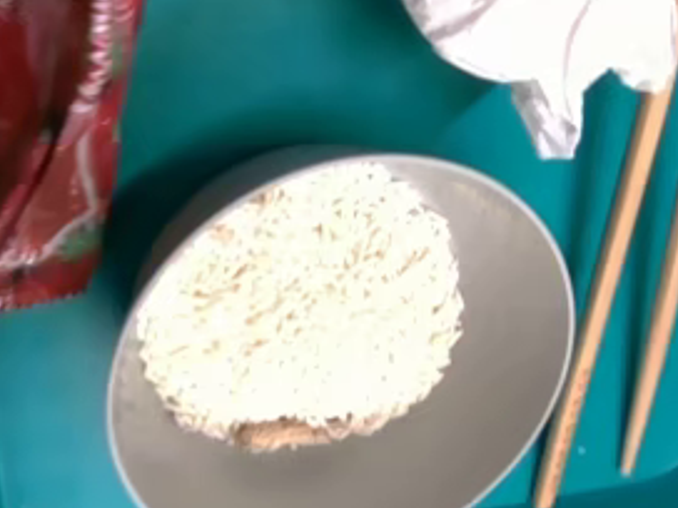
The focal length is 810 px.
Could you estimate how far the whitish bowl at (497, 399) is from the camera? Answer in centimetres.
Maybe 23.4 centimetres.
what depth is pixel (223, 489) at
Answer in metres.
It's roughly 0.227 metres from the lens.
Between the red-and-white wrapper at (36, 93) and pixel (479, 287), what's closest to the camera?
The red-and-white wrapper at (36, 93) sits closer.
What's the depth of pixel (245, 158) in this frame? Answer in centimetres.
About 21.5 centimetres.
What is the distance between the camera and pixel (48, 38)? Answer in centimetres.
17.0 centimetres.
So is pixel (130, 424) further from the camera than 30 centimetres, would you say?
No
